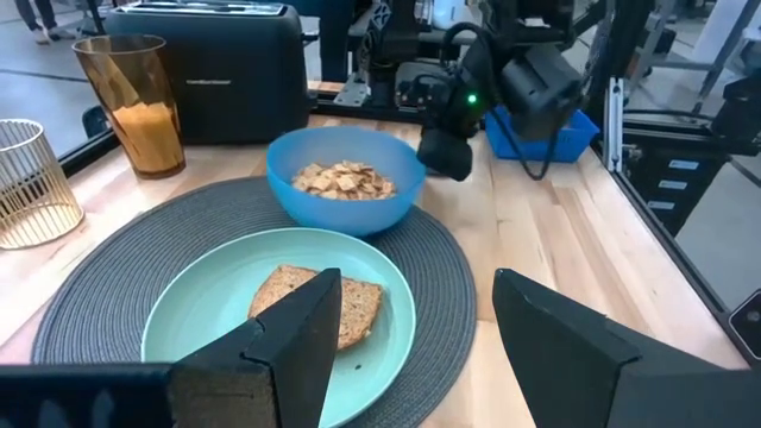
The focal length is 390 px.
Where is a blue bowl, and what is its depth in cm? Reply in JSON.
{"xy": [328, 144], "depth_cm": 49.1}
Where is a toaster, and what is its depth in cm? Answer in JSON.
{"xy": [233, 49], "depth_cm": 49.8}
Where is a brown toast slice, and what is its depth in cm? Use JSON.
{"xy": [363, 293], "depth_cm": 32.5}
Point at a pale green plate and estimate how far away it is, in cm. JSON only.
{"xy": [199, 310], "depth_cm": 31.0}
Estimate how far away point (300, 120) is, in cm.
59.1
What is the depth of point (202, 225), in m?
0.420
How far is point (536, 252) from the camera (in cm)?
41.5
